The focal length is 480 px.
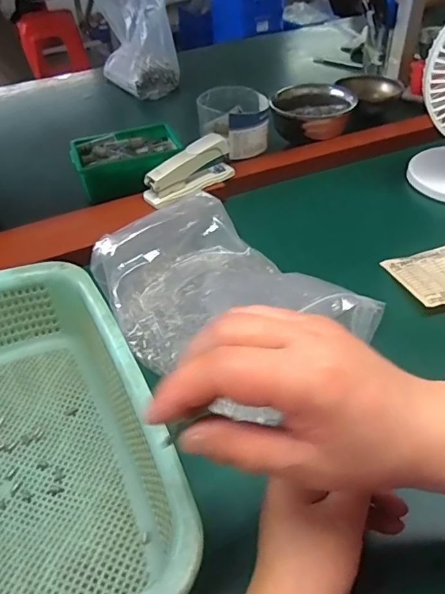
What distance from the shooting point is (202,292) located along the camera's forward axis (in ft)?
1.445

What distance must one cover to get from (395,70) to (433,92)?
37.9cm

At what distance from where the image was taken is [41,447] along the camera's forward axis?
37.3 centimetres

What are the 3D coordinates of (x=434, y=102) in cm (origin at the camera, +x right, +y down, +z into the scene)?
(24.0, -22.0, 55.1)

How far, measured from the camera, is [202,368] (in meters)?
0.199

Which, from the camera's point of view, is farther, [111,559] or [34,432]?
[34,432]

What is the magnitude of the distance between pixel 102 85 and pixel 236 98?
0.405m

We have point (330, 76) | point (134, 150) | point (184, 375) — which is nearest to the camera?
point (184, 375)

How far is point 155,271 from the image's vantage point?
50.1 centimetres

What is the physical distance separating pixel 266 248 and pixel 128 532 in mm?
556

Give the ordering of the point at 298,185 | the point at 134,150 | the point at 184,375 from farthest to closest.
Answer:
the point at 298,185 → the point at 134,150 → the point at 184,375

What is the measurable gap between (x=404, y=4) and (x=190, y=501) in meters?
0.868

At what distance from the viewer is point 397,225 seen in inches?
29.69

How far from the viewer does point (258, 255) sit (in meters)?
0.526

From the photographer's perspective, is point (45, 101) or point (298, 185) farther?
point (45, 101)

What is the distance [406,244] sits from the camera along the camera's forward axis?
76.0 cm

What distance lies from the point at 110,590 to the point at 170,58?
89.0 centimetres

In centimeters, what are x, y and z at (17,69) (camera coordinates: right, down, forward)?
(-90.0, -100.0, 208.0)

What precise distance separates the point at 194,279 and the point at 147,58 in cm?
62.1

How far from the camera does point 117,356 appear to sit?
346 mm

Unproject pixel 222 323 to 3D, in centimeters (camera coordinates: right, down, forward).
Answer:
(0.0, 1.2, 21.2)

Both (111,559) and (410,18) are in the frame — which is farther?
(410,18)

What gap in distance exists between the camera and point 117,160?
0.632 m
